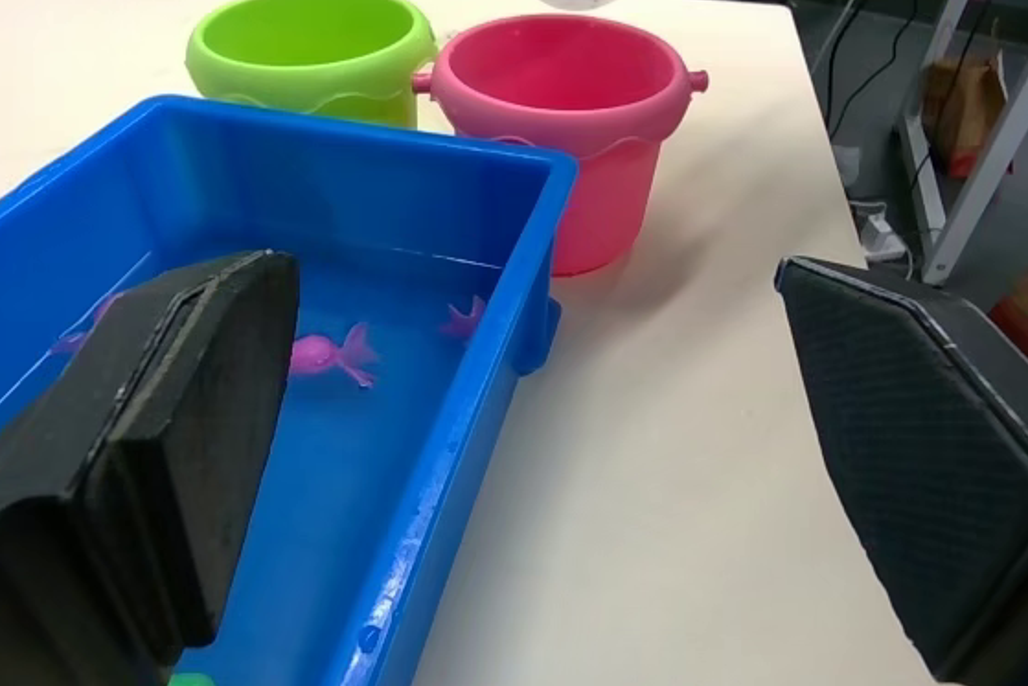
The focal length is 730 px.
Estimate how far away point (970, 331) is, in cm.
7.0
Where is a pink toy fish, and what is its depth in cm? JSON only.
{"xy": [315, 355], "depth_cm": 27.7}
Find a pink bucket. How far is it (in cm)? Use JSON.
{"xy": [589, 89], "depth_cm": 36.6}
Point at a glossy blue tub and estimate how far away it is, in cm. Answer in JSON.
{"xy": [254, 173], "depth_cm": 32.4}
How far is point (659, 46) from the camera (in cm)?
32.9
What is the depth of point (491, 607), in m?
0.219
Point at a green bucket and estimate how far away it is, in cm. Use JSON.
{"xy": [315, 48], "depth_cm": 39.4}
